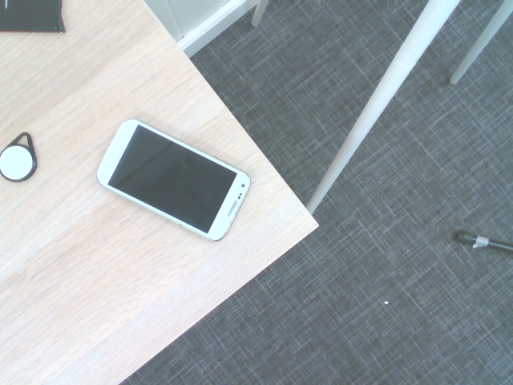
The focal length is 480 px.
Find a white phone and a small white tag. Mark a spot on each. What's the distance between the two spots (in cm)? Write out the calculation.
White phone: at (172, 179), depth ≈ 43.4 cm
Small white tag: at (17, 158), depth ≈ 43.9 cm
Gap in the image plane ≈ 14.1 cm
Depth gap = 43.9 − 43.4 = 0.5 cm
Total distance = √(gap in the image plane² + depth gap²) = √(14.1² + 0.5²) = 14.1 cm
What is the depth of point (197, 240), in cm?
43.7
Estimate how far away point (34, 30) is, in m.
0.446
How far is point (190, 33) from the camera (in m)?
1.108
